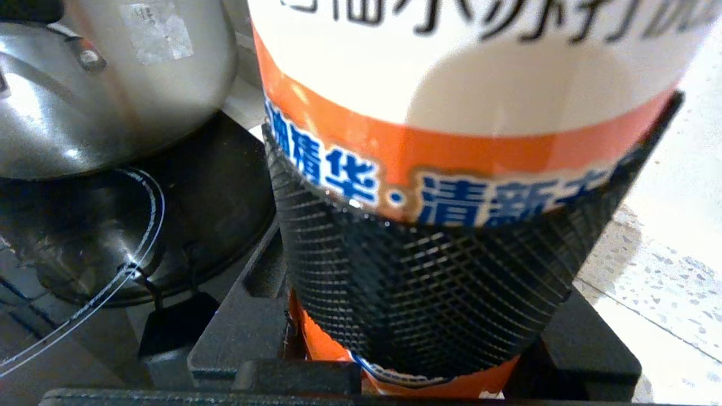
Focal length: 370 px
lens-to-surface at (x=113, y=27) distance = 0.221 m
estimated depth of the surface at (x=2, y=141) = 0.228 m
the surface at (x=57, y=78) depth = 0.218 m
